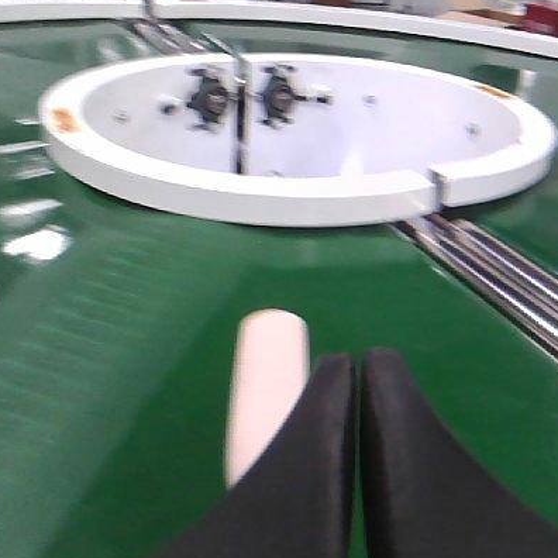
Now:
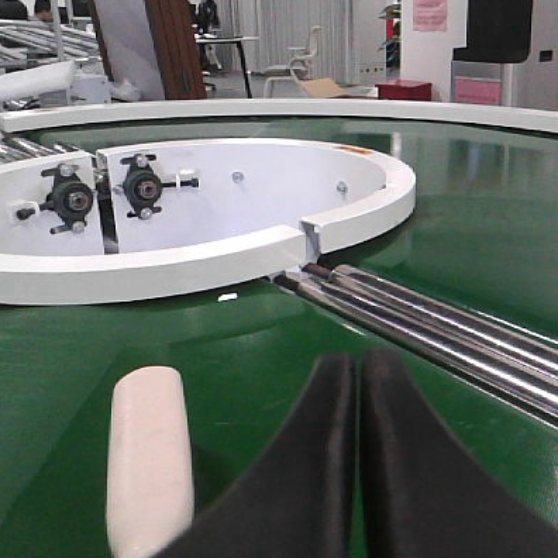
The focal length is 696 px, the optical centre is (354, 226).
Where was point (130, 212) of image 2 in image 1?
[263, 119]
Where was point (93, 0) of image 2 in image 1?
out of view
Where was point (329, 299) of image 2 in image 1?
[445, 255]
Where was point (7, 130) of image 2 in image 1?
[159, 16]
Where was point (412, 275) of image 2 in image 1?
[531, 242]
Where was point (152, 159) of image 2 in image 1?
[291, 72]
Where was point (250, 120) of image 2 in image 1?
[388, 36]
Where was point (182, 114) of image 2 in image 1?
[324, 21]
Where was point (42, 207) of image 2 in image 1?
[186, 106]
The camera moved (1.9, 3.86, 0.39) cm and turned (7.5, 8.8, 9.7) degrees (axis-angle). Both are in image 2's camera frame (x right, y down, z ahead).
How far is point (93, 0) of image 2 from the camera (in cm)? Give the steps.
Same point in image 1: out of view, so can't triangulate
Depth by eye ≈ 228.6 cm
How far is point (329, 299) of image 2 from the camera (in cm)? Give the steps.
Same point in image 1: (445, 255)
Lens distortion: small
Without the rotation = (445, 255) rotated by (-7.5, -8.8, -9.7) degrees = (350, 340)
Disparity in y = 340 − 299 = 41 px
Pixels from centre = 340 − 226 = 114 px
Depth = (focal length × move down − pixels from centre × move ahead) / disparity = (696 × 3.86 − 114 × 0.39) / 41 = (2686.56 − 44.46) / 41 = 2642.1 / 41 = 64.4 cm
